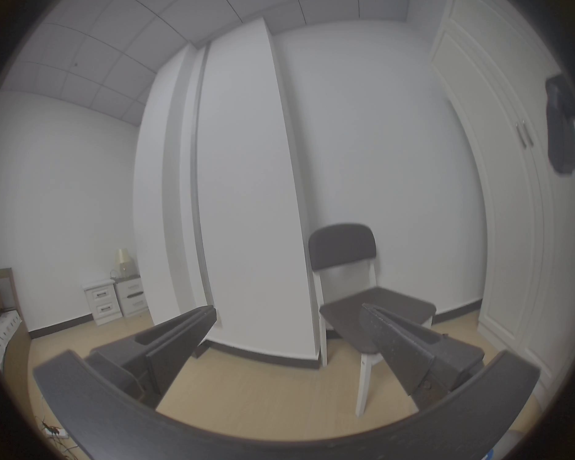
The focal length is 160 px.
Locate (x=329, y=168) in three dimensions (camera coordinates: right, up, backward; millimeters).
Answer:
(261, 387, -937)

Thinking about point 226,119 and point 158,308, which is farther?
point 158,308

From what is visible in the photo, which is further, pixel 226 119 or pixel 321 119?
pixel 321 119

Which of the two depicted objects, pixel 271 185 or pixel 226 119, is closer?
pixel 271 185

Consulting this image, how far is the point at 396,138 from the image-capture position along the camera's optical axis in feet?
2.618

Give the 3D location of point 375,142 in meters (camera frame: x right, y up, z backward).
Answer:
(0.552, 0.546, -0.843)

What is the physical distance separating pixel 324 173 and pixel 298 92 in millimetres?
701

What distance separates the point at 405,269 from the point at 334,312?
0.586m

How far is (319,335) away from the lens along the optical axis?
73.0 centimetres

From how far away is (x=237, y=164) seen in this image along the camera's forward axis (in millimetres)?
805

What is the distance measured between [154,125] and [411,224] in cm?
199.8

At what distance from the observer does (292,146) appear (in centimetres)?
84.5

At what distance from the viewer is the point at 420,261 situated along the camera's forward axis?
2.618 ft

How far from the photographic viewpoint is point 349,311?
0.590m

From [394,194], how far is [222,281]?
1.148 meters

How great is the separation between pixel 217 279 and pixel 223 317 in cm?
25.4

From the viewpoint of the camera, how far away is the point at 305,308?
2.362 feet

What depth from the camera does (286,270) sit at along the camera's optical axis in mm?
743

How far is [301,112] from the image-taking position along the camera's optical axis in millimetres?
964

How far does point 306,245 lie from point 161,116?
1433mm

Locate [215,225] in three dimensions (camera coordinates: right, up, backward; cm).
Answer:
(-41.5, 2.8, -86.2)

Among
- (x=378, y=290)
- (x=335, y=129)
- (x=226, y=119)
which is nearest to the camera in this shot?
(x=378, y=290)

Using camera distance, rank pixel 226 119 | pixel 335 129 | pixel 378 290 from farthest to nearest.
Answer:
pixel 335 129, pixel 226 119, pixel 378 290
